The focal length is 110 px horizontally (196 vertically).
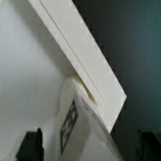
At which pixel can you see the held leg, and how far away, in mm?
(77, 124), 72 mm

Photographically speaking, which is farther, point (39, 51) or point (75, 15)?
point (39, 51)

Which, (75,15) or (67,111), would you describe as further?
(75,15)

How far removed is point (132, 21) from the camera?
0.516 ft

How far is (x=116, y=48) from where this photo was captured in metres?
0.157

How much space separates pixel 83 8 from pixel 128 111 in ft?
0.355

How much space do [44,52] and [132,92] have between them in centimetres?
12.9

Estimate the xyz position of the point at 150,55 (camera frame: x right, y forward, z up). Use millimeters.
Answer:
(103, 170, 20)

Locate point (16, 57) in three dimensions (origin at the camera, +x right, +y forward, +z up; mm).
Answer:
(-74, 129, 14)

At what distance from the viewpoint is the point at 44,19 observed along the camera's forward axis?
107 mm

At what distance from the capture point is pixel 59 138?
0.078 metres

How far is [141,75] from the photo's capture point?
17.1cm

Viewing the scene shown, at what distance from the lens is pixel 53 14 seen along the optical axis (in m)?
0.108

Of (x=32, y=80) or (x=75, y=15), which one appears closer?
(x=75, y=15)

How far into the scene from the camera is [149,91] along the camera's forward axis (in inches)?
6.98

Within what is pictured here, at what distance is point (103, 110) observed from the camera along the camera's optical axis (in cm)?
13.2

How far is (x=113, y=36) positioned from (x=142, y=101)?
0.248 ft
